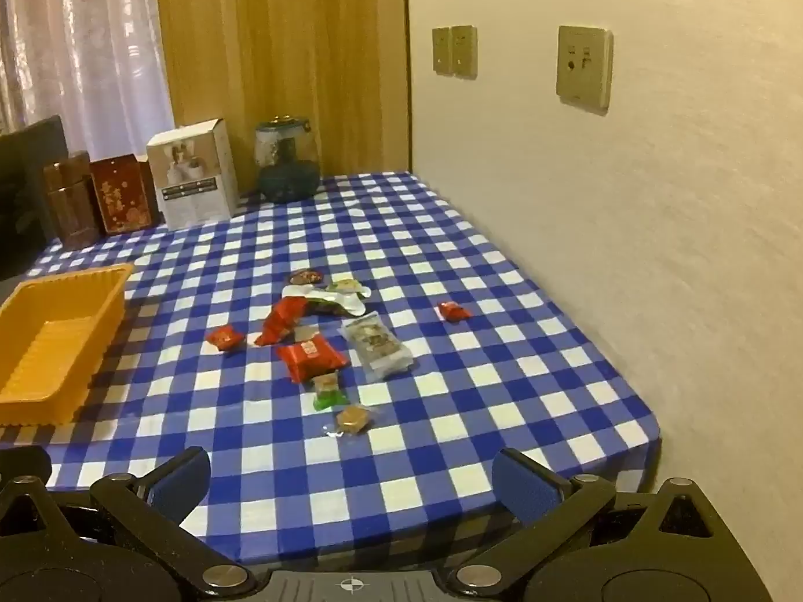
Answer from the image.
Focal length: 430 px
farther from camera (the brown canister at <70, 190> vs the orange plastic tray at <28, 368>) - the brown canister
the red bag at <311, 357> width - 3.6 cm
